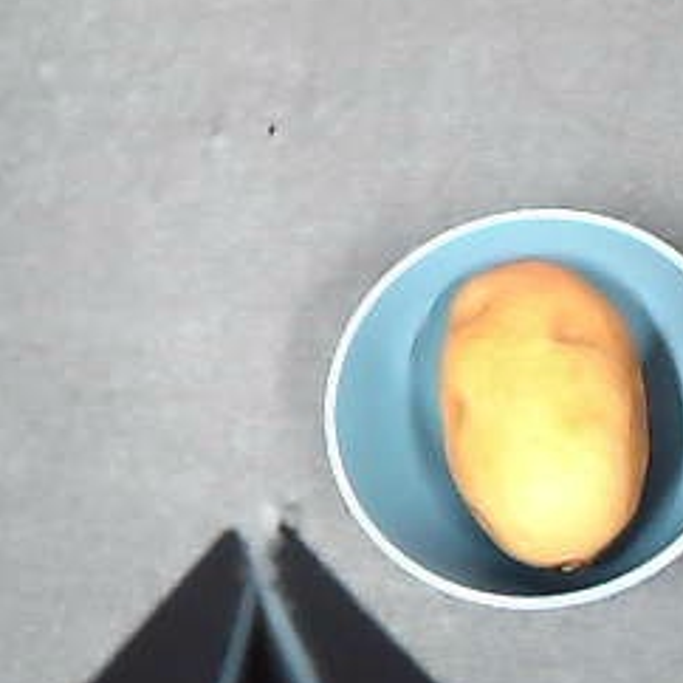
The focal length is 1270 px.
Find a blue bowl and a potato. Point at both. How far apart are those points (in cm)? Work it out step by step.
Blue bowl: pixel (388, 450), depth ≈ 39.9 cm
Potato: pixel (543, 393), depth ≈ 35.5 cm
Difference in the image plane ≈ 4.4 cm
Depth difference = 39.9 - 35.5 = 4.4 cm
Distance = √(difference in the image plane² + depth difference²) = √(4.4² + 4.4²) = 6.2 cm
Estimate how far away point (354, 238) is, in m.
0.469
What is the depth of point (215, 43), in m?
0.526
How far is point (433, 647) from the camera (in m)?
0.402
